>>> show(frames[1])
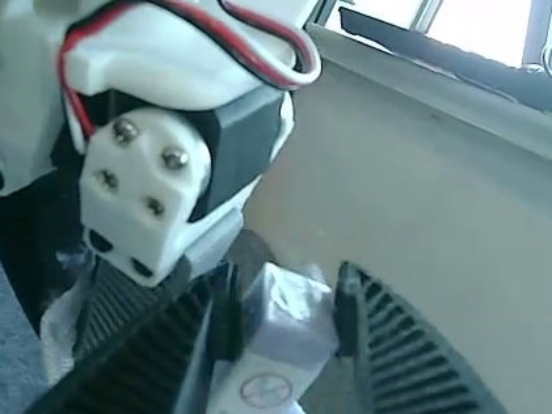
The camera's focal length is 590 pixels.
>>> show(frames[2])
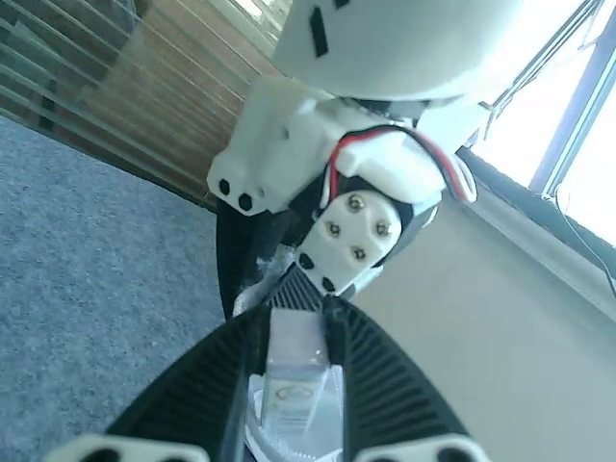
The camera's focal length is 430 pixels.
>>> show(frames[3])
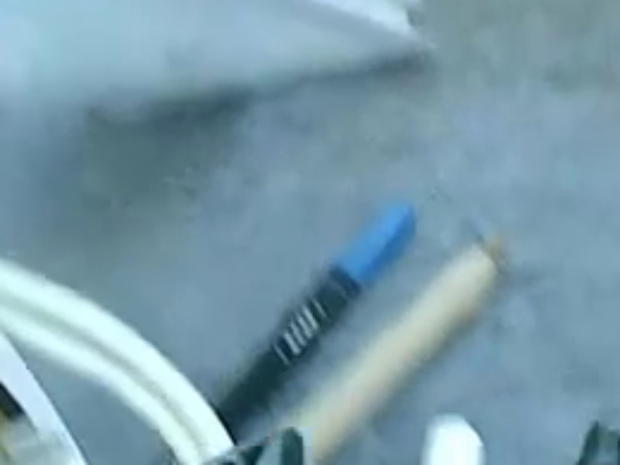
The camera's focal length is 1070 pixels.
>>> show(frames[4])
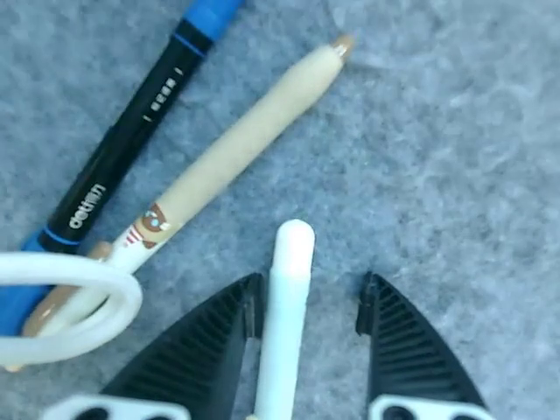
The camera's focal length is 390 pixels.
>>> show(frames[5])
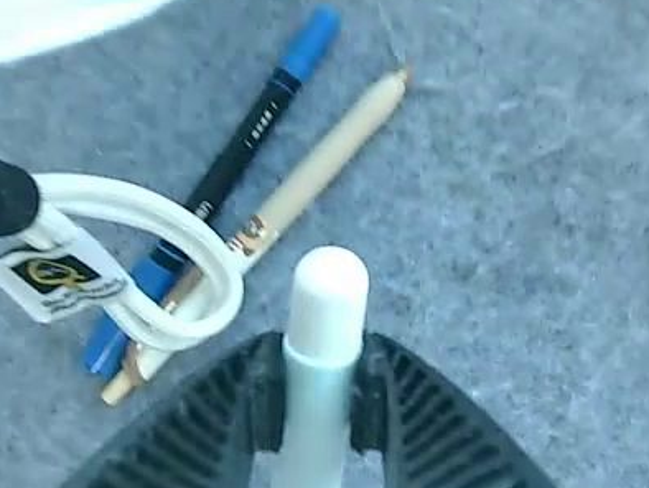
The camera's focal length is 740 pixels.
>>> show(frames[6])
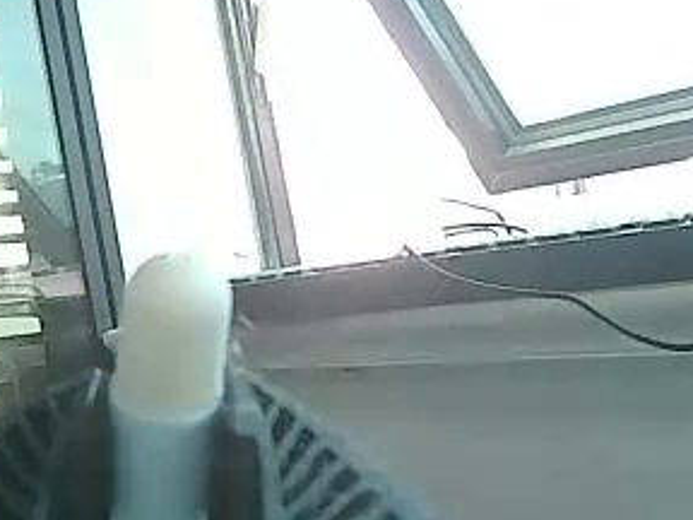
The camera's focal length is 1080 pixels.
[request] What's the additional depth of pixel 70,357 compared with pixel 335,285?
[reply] ~24.7 centimeters
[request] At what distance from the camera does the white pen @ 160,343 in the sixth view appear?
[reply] ~12.2 centimeters
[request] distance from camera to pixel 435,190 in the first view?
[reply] ~56.3 centimeters
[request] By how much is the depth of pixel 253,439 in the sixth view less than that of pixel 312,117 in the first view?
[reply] 59.9 centimeters
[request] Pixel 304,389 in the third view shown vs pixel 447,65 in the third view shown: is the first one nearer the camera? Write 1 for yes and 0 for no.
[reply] 1
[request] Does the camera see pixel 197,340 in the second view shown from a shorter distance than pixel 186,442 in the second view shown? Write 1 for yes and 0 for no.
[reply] 0
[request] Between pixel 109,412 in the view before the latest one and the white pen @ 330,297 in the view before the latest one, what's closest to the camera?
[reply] the white pen @ 330,297 in the view before the latest one
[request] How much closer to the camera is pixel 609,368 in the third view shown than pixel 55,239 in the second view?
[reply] 13.6 centimeters
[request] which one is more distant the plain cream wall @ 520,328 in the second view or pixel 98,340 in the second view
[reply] the plain cream wall @ 520,328 in the second view
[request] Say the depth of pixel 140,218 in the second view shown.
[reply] ~46.6 centimeters
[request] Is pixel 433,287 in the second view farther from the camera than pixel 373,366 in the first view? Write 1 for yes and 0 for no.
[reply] 1
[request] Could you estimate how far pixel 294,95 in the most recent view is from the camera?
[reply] ~101.4 centimeters
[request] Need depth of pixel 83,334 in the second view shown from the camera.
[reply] ~29.6 centimeters
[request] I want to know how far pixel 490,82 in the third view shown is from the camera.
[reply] ~29.6 centimeters
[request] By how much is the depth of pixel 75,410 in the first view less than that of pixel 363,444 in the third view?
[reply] 14.2 centimeters
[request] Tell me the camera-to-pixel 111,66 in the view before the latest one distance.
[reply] ~26.5 centimeters
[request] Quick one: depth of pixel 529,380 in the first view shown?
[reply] ~47.0 centimeters
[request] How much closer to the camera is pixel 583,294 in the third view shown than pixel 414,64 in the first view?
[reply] 32.6 centimeters
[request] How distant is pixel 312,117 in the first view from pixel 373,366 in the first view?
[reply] ~63.2 centimeters
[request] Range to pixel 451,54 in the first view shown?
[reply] ~52.3 centimeters
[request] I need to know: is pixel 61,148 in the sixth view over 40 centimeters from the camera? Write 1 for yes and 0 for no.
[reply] 1
